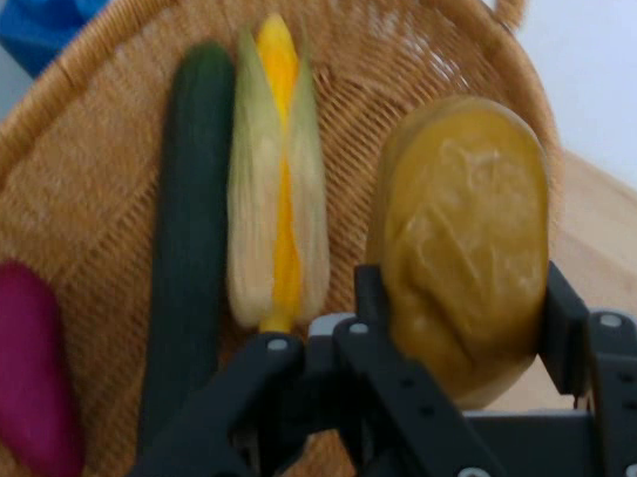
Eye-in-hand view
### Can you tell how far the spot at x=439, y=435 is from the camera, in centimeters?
About 10.3 centimeters

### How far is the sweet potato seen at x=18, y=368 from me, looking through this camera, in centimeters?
About 36.6 centimeters

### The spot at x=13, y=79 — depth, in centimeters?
About 61.0 centimeters

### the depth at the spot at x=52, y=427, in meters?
About 0.361 meters

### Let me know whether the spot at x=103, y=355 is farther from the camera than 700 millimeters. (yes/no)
No

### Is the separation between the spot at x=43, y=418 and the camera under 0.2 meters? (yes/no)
No

